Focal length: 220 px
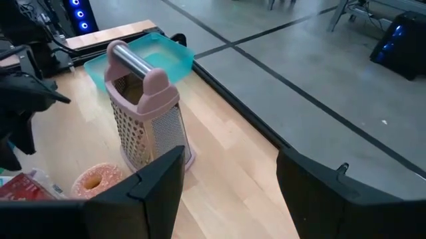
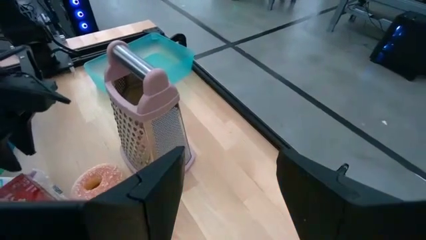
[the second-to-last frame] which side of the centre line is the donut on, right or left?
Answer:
left
